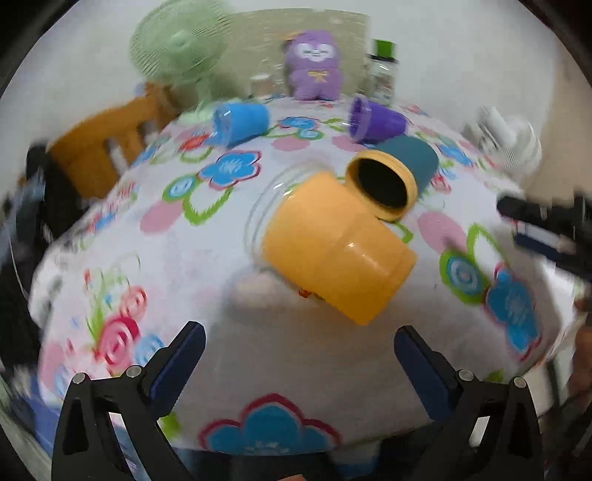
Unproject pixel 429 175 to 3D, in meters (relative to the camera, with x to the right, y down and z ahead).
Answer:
(0.124, -0.079, 0.181)

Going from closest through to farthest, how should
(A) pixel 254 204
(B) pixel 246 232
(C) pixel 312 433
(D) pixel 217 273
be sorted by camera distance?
1. (C) pixel 312 433
2. (D) pixel 217 273
3. (B) pixel 246 232
4. (A) pixel 254 204

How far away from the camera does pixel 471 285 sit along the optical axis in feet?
0.48

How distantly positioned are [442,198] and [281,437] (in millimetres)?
270

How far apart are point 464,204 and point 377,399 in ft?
0.76

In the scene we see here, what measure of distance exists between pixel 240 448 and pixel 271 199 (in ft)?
0.67

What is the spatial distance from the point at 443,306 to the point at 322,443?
0.404 ft

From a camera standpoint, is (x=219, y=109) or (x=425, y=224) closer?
(x=425, y=224)

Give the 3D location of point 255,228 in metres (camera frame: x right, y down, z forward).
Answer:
(-0.036, -0.025, 0.191)

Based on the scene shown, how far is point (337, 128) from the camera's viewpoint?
1.091 feet

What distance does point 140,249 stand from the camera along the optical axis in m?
0.18

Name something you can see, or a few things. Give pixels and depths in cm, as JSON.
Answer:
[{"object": "purple cup", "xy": [377, 123], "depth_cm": 25.3}, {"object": "flowered tablecloth", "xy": [221, 259], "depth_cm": 17.4}, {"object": "orange cup", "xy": [333, 247], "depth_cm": 11.0}, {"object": "teal cup", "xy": [392, 178], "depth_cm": 20.2}, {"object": "blue cup", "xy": [242, 123], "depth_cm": 27.2}]

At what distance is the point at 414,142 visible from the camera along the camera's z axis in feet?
0.62

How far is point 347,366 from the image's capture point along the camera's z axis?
4.78 inches

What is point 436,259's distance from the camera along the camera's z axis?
166 mm

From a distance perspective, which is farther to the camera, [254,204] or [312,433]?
[254,204]

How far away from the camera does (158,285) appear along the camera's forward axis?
15.9 cm

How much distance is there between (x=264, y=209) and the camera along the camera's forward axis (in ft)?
0.67
